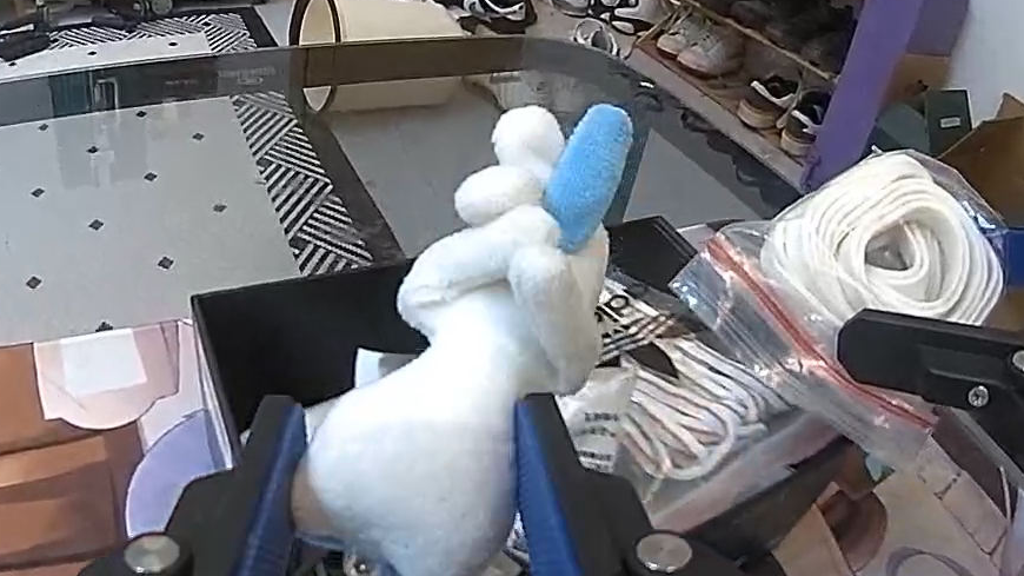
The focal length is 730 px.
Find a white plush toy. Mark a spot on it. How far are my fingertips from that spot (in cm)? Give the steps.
Where the fingertips would meet: at (411, 417), depth ≈ 13.1 cm
White plush toy: at (405, 478), depth ≈ 10.1 cm
Forward = object depth - fingertip depth = 10.1 - 13.1 = -3.0 cm
Right of the fingertips ≈ -0.1 cm
Down from the fingertips ≈ 0.1 cm
Distance = √(forward² + right² + down²) = √((-3.0)² + (-0.1)² + 0.1²) = 3.0 cm
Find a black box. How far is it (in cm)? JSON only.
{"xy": [287, 336], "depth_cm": 22.1}
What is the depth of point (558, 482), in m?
0.09
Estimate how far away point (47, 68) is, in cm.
146.7
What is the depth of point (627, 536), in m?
0.08
